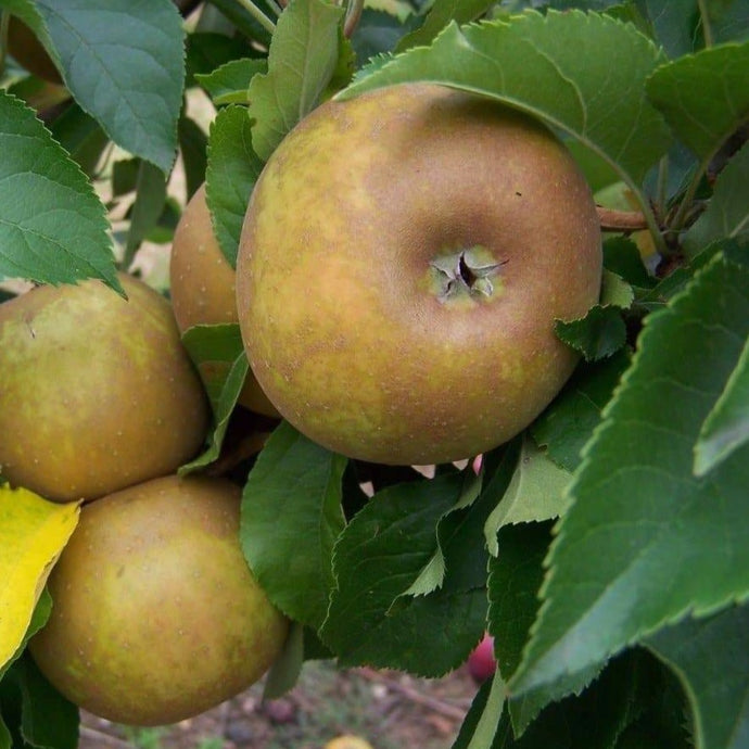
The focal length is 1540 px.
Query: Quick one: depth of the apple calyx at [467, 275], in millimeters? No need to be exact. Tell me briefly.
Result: Roughly 332mm from the viewpoint.
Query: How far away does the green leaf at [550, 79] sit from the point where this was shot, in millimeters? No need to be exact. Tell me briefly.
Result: 315mm or so.
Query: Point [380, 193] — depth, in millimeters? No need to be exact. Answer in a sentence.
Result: I'd say 320mm.
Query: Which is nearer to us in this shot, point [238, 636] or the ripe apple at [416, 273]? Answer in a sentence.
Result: It's the ripe apple at [416, 273].
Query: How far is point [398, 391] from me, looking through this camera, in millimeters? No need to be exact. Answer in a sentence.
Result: I'd estimate 323mm.
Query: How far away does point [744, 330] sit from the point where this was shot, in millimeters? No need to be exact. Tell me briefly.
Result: Around 288mm.
